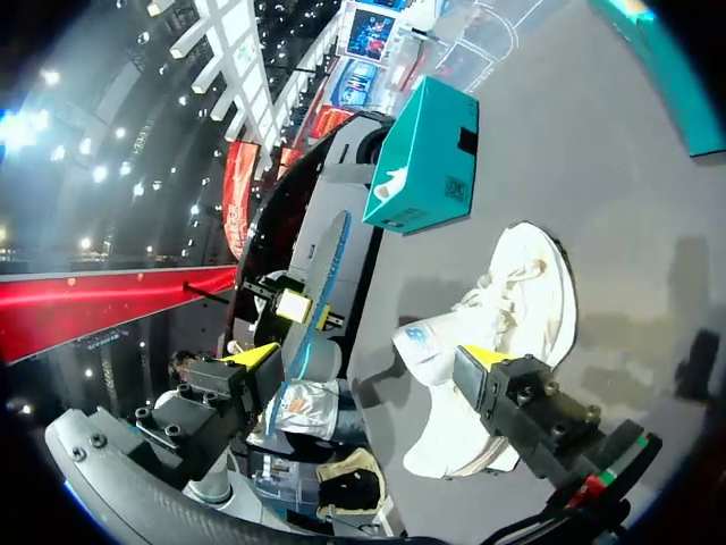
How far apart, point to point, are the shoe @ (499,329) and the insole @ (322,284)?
15.4 centimetres
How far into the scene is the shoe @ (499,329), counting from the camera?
17.7 centimetres
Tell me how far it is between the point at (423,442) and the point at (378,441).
40.1 centimetres
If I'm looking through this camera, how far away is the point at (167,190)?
383.2 centimetres
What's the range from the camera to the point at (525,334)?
17.2 centimetres
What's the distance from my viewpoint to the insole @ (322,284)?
19.0 centimetres
